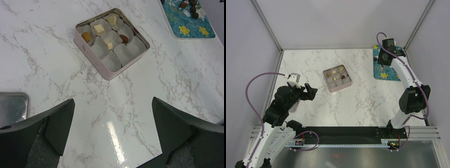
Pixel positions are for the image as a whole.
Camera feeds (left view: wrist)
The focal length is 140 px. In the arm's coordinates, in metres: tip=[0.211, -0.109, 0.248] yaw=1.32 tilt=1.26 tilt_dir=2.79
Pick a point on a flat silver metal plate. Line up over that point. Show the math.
Flat silver metal plate: at (12, 106)
Where the gripper would land: (87, 122)
Error right in the image ≈ -0.178 m
Error up in the image ≈ 0.031 m
Image right, in the arm's axes = (cos(yaw), sin(yaw)) = (cos(1.32), sin(1.32)) = (0.248, 0.969)
Image up, in the arm's axes = (-sin(yaw), cos(yaw)) = (-0.969, 0.248)
Move = error right × image right + error up × image up = -0.178 × (0.248, 0.969) + 0.031 × (-0.969, 0.248) = (-0.074, -0.165) m
Target = tip + move = (0.211, -0.109) + (-0.074, -0.165) = (0.137, -0.274) m
Length of the move = √((-0.074)² + (-0.165)²) = 0.181 m
Already lined up (within 0.02 m)? 0.181 ≥ 0.02, so no
